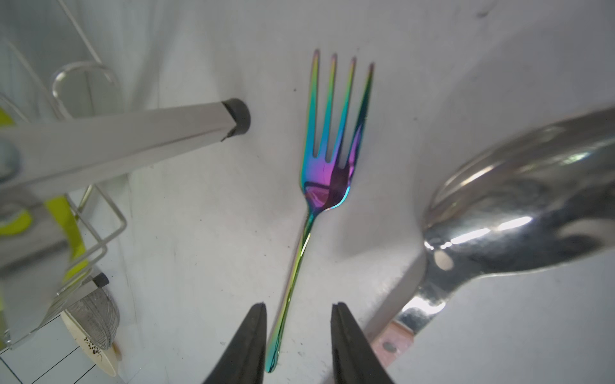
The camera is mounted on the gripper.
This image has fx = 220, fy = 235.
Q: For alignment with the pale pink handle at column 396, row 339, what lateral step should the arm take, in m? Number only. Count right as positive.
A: +0.050
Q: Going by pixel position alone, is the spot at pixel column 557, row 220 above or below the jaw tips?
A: above
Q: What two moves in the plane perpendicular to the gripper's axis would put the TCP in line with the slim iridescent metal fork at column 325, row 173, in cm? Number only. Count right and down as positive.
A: (+1.0, -5.0)
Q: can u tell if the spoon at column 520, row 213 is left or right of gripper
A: right
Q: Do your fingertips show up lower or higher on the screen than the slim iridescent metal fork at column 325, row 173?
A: lower
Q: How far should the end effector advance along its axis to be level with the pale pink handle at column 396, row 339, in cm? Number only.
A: 0.8
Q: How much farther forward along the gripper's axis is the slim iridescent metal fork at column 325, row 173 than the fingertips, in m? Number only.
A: 0.031
